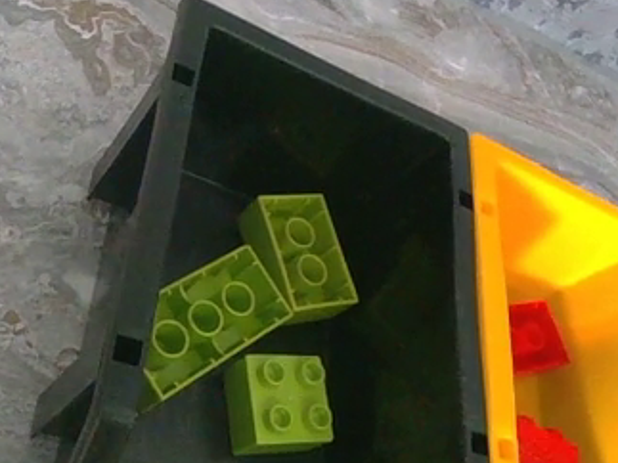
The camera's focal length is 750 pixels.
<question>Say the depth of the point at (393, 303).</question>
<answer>about 281 millimeters</answer>
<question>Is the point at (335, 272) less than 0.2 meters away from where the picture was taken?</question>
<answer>no</answer>
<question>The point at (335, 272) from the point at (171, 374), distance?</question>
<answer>about 85 millimeters</answer>
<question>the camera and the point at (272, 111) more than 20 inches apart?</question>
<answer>no</answer>
